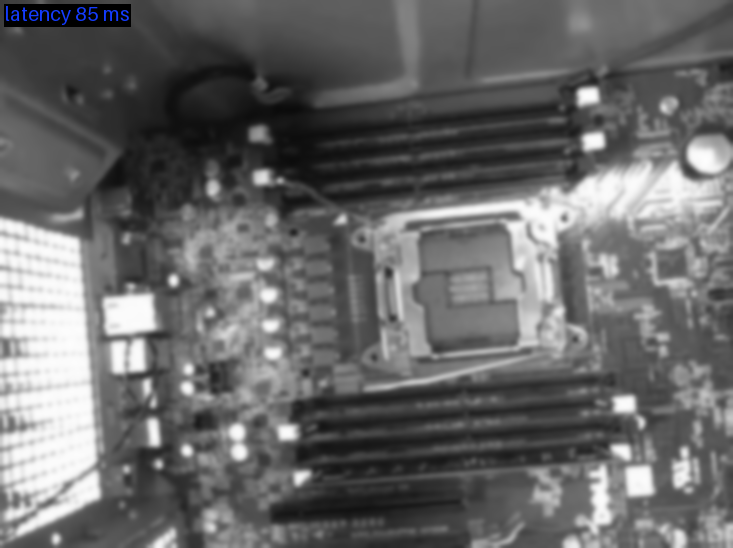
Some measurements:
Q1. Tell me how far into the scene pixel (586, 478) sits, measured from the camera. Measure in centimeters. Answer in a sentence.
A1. The distance between the camera and pixel (586, 478) comes out to 28.9 cm.

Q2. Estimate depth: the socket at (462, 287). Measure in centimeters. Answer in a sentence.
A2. The socket at (462, 287) has a depth from the camera of 30.2 cm.

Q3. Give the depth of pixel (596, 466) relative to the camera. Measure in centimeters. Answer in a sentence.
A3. Pixel (596, 466) has a depth from the camera of 28.9 cm.

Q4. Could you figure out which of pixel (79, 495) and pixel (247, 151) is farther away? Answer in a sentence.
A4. Seen from the camera, of pixel (79, 495) and pixel (247, 151) the further one is pixel (247, 151).

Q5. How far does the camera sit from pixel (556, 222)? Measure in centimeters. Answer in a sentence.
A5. The camera is separated from pixel (556, 222) by 30.0 cm.

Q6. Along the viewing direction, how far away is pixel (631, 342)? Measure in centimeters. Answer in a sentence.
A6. Pixel (631, 342) sits 29.3 cm from the camera.

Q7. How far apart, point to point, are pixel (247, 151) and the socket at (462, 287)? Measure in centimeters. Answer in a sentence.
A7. The Euclidean distance from pixel (247, 151) to the socket at (462, 287) measures 12.1 cm.

